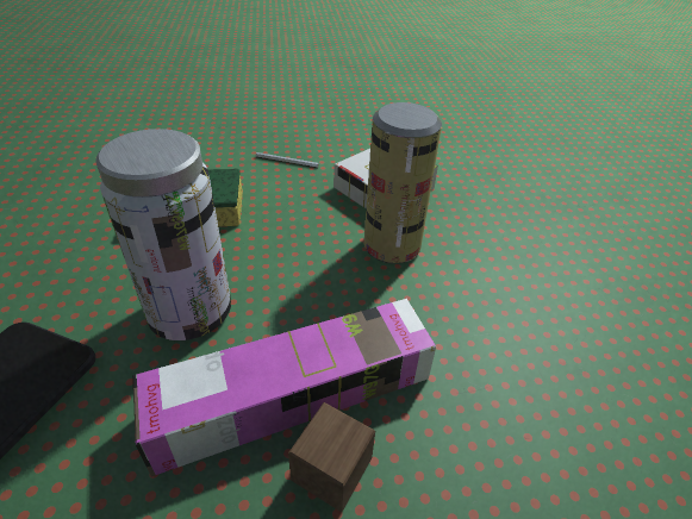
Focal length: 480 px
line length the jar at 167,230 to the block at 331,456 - 15.9 cm
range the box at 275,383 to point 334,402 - 4.4 cm
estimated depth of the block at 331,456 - 26.9 cm
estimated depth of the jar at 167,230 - 29.1 cm
